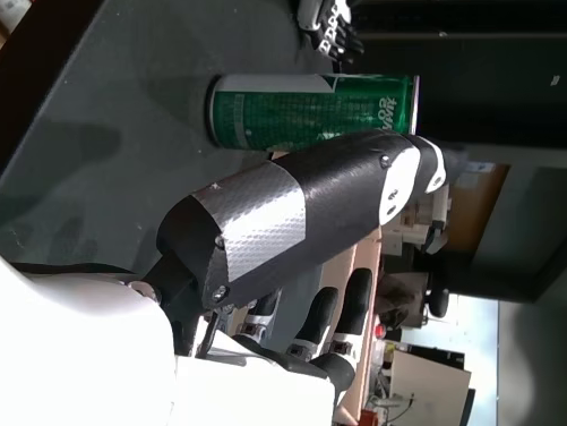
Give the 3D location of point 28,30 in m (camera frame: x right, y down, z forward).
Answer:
(-0.106, -0.076, 0.184)

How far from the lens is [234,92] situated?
281mm

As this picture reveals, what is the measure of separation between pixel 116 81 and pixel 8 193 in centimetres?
7.5

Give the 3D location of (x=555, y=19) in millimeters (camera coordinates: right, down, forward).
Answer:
(415, -295, 676)

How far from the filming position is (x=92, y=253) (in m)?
0.199

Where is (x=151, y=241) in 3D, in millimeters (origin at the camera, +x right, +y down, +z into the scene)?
(-73, 16, 244)

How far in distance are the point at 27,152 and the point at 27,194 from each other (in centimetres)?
1.5

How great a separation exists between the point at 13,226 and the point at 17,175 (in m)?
0.018

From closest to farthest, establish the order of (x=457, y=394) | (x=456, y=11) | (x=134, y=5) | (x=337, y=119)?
(x=134, y=5), (x=337, y=119), (x=456, y=11), (x=457, y=394)

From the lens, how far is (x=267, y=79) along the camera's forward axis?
0.283 meters

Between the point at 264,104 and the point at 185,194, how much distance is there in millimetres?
73

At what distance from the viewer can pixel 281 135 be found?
0.276m

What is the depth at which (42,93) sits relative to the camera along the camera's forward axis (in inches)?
6.58

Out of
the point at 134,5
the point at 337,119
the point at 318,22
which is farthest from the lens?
the point at 318,22

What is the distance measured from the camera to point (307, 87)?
0.270 metres

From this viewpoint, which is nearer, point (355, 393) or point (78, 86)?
point (78, 86)

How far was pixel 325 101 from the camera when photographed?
0.262 metres

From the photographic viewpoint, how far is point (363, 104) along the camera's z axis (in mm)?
257

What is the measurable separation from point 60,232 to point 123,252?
0.044 meters

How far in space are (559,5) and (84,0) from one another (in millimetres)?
728

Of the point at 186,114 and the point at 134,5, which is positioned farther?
the point at 186,114

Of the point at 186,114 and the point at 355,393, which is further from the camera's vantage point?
the point at 355,393

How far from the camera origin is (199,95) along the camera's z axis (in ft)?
0.924
